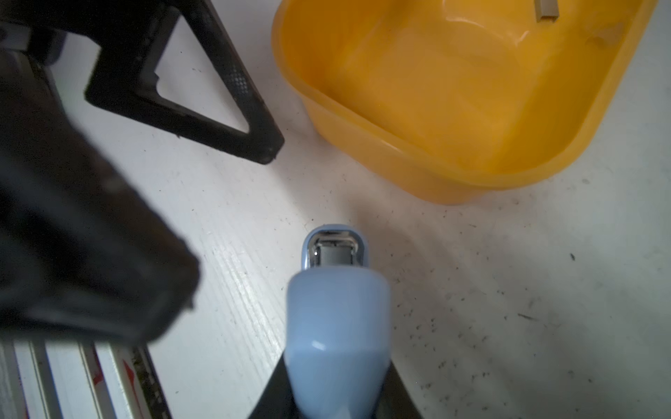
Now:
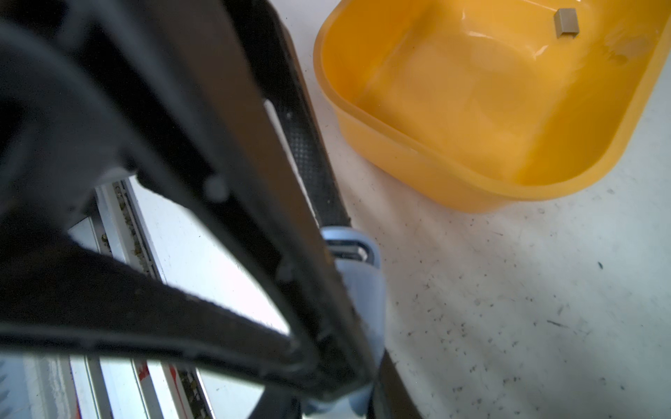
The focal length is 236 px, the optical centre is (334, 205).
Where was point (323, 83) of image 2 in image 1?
[281, 63]
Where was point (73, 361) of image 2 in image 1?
[21, 364]
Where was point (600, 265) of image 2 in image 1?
[572, 256]
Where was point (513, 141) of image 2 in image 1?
[489, 129]
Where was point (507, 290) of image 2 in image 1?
[478, 283]
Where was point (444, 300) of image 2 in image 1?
[414, 294]
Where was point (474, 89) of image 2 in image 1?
[451, 75]
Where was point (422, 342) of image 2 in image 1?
[391, 338]
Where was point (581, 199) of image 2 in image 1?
[556, 189]
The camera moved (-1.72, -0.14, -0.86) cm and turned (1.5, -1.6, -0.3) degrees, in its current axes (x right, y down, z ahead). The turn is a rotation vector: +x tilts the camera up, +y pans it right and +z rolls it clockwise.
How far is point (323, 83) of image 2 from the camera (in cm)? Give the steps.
Match in image 1: (281, 63)
Lens distortion: small, but non-square pixels can throw off triangulation
Estimated depth: about 13.1 cm
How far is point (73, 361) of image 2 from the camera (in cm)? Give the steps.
Match in image 1: (21, 364)
Lens distortion: small, but non-square pixels can throw off triangulation
Estimated depth: about 16.8 cm
